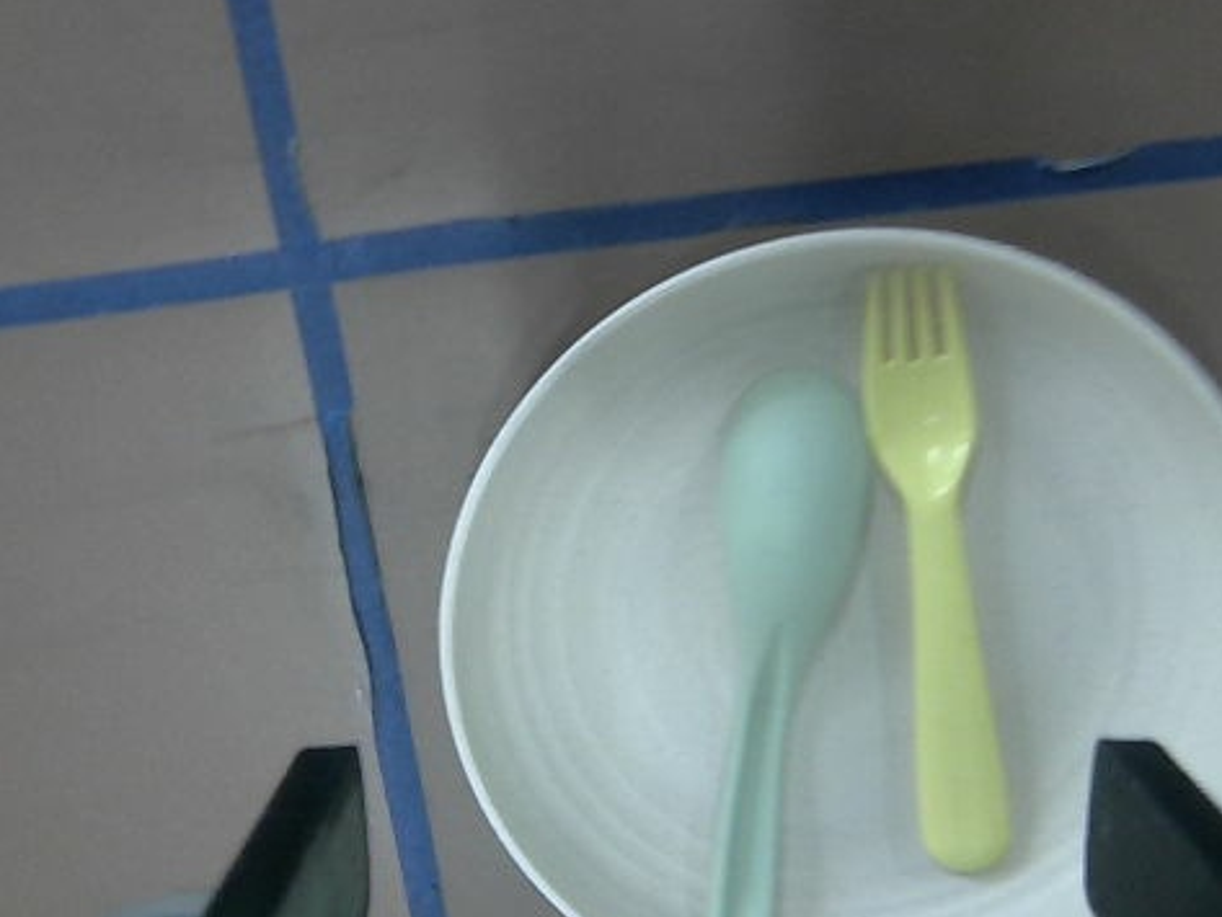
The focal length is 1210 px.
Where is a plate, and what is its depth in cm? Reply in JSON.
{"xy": [1125, 523], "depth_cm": 30.5}
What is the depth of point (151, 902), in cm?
32.8
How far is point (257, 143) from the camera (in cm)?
27.7
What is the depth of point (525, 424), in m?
0.268
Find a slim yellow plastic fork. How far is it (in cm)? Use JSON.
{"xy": [918, 386], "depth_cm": 28.1}
